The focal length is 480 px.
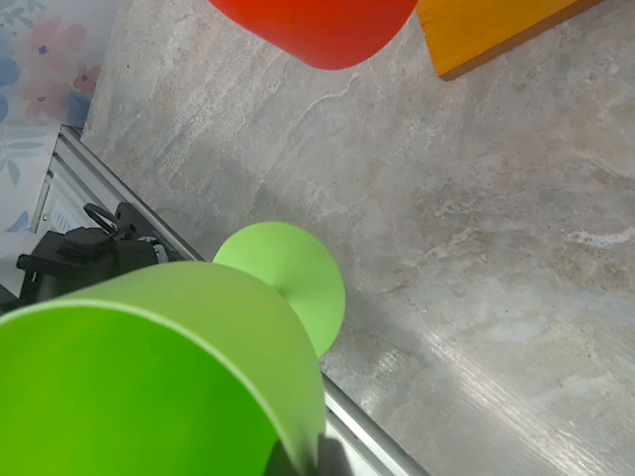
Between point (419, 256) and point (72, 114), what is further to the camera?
point (72, 114)

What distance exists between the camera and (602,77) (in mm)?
302

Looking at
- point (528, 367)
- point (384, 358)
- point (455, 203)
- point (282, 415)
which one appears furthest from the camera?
point (384, 358)

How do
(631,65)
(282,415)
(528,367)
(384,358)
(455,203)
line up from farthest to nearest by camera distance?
(384,358) → (455,203) → (528,367) → (631,65) → (282,415)

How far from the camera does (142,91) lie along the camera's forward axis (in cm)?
59.5

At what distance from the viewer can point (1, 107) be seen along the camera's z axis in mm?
643

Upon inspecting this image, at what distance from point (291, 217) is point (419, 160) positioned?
13.5cm

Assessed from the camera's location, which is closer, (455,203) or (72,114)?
(455,203)

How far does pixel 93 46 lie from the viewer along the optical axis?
0.685m

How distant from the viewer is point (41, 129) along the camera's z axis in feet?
2.291

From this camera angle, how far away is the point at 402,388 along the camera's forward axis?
387 mm

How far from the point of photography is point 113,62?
635 millimetres

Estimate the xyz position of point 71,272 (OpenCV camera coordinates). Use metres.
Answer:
(-0.230, 0.028, 0.445)

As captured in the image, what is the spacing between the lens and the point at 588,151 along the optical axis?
30.8 centimetres

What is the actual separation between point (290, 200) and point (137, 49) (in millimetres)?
327

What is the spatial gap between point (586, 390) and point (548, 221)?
3.97 inches

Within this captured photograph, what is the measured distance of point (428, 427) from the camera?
0.374 meters

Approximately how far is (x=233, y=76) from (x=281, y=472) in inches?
18.48

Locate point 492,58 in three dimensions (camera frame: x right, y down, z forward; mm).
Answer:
(125, -122, 337)

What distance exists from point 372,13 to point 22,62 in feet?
2.113

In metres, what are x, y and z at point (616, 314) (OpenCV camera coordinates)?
(0.182, 0.042, 0.302)

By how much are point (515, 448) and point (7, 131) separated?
2.355ft
